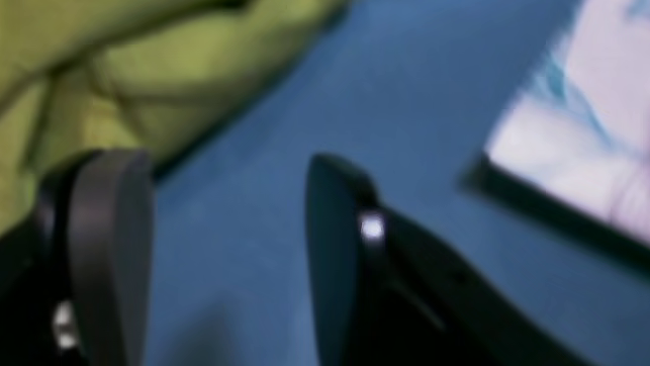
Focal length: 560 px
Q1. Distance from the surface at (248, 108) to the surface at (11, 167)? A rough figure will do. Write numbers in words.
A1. Eighty-three millimetres

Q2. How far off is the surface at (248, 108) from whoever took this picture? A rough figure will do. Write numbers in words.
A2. One hundred ninety-one millimetres

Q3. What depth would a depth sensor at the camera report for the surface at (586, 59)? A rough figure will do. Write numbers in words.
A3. One hundred seventy-nine millimetres

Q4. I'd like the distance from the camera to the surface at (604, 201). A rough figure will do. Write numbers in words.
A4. One hundred seventy-five millimetres

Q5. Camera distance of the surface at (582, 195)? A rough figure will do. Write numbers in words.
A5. One hundred seventy-five millimetres

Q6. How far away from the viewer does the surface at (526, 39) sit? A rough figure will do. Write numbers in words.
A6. One hundred eighty-three millimetres

